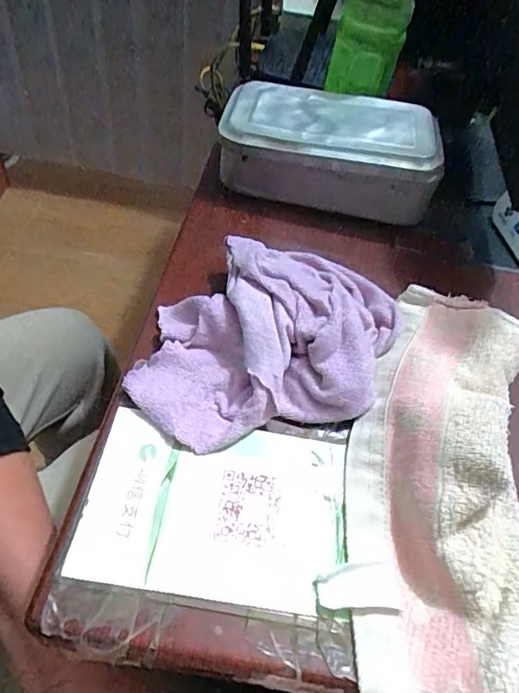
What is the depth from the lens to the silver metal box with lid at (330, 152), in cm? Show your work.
Opposite edges: (217, 128), (444, 168)
Real size across the line of sight ≈ 22.8 cm
Size in pixels = sqrt((444 - 217)^2 + (168 - 128)^2) = 230 px
Focal length ≈ 500 px
Distance from the camera = focal length * real size / size in pixels = 500 * 22.8 / 230 = 49.6 cm
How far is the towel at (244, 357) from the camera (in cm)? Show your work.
Opposite edges: (124, 378), (374, 378)
Real size across the line of sight ≈ 17.1 cm
Size in pixels = 374 - 124 = 250 px
Distance from the camera = focal length * real size / size in pixels = 500 * 17.1 / 250 = 34.2 cm
